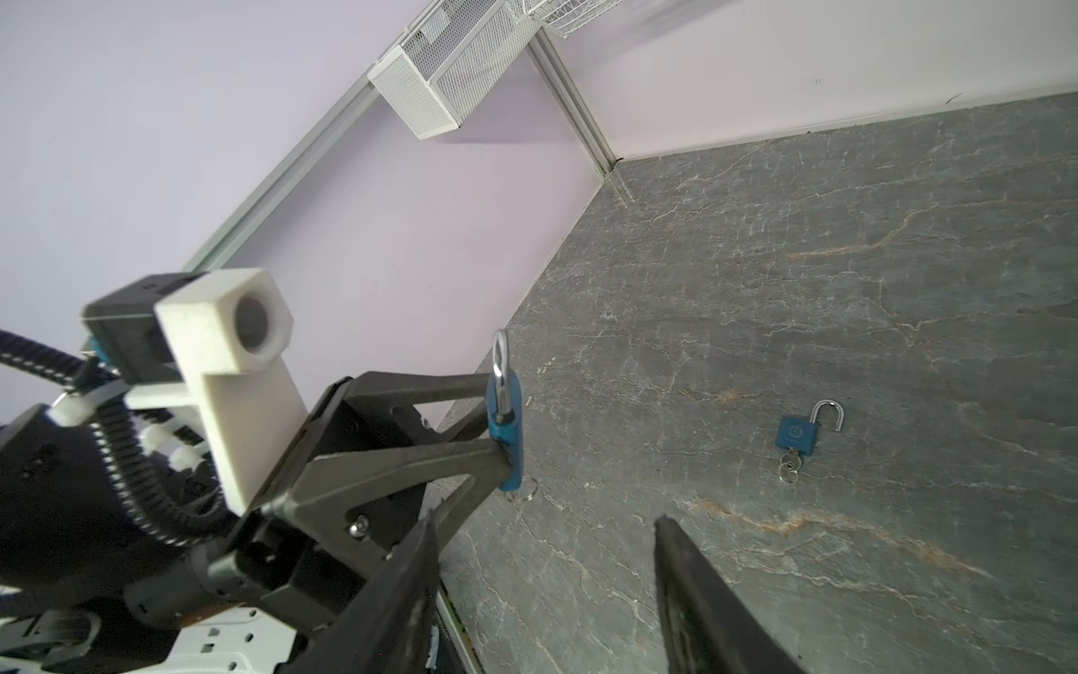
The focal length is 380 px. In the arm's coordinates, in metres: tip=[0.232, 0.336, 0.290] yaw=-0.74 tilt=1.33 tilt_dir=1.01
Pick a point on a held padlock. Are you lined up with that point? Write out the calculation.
Held padlock: at (506, 434)
Where the gripper would land if lowered straight down: (795, 664)
Gap right in the image ~ -0.030 m
Gap up in the image ~ 0.046 m
Image right, in the arm's axes = (cos(yaw), sin(yaw)) = (cos(-0.74), sin(-0.74)) = (0.738, -0.674)
Image up, in the arm's axes = (-sin(yaw), cos(yaw)) = (0.674, 0.738)
Move = gap right * image right + gap up * image up = -0.030 * (0.738, -0.674) + 0.046 * (0.674, 0.738) = (0.009, 0.054) m
Target = tip + move = (0.232, 0.336) + (0.009, 0.054) = (0.241, 0.390) m
Length of the move = sqrt(0.009**2 + 0.054**2) = 0.055 m
Lined up (within 0.02 m)? 0.055 >= 0.02, so no
